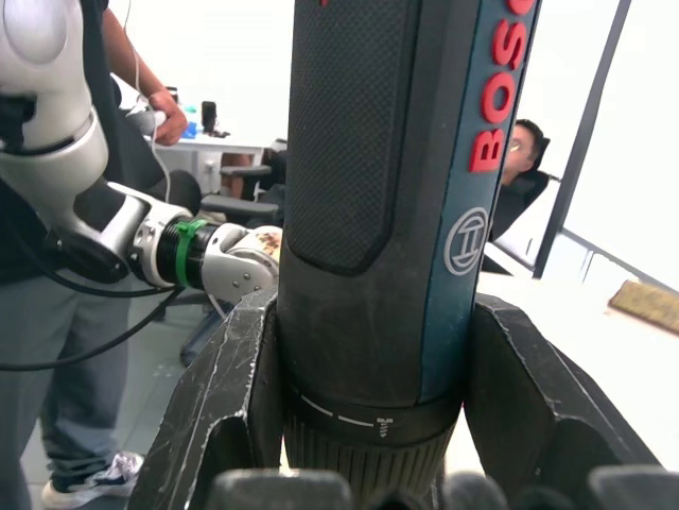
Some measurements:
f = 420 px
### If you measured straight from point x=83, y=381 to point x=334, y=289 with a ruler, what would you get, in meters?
About 0.983 meters apart.

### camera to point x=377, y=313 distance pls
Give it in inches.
Roughly 2.6 inches from the viewpoint.

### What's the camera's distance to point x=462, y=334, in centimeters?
Close to 7.5 centimeters.

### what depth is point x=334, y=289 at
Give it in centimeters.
Around 6.7 centimeters.

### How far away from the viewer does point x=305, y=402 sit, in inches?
Approximately 3.1 inches.

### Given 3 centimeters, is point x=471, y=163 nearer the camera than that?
no

